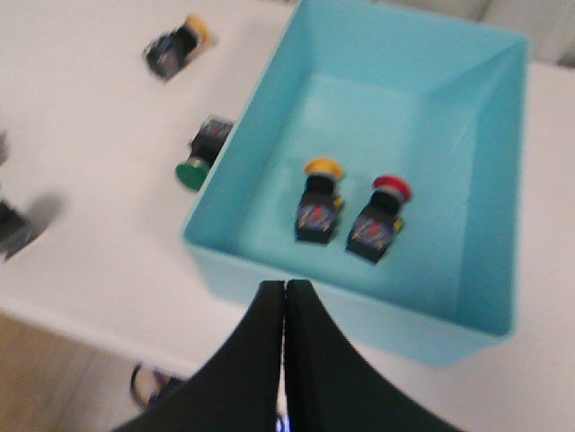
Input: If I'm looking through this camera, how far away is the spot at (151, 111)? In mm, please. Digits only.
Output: 520
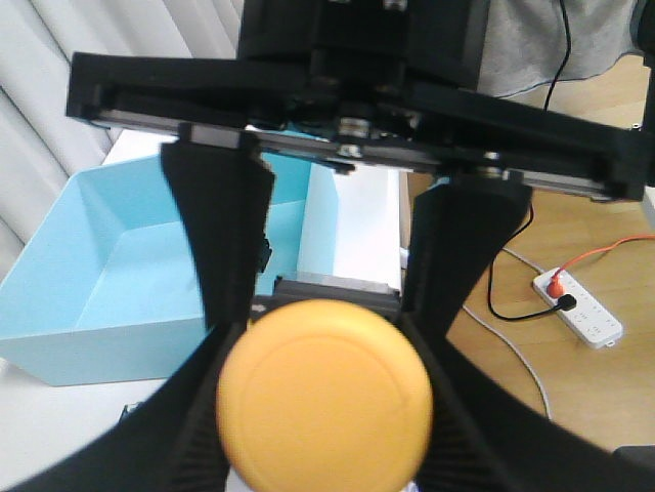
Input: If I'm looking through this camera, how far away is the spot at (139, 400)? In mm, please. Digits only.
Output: 472
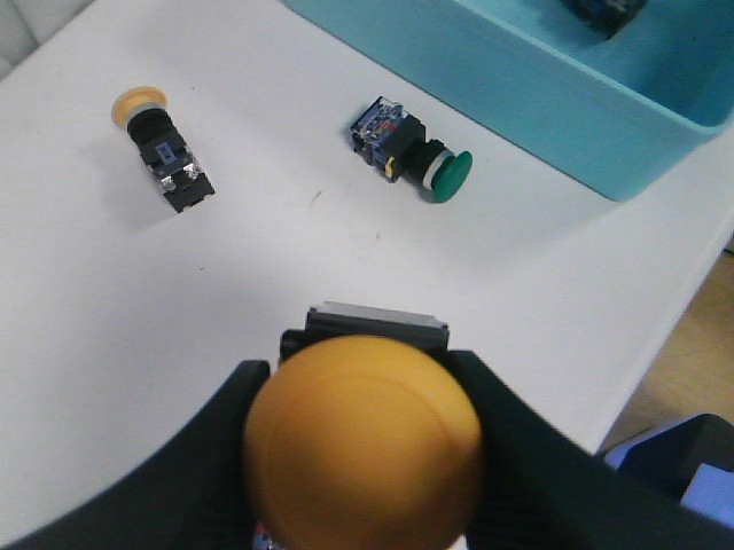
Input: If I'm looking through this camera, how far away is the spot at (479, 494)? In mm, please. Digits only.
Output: 90
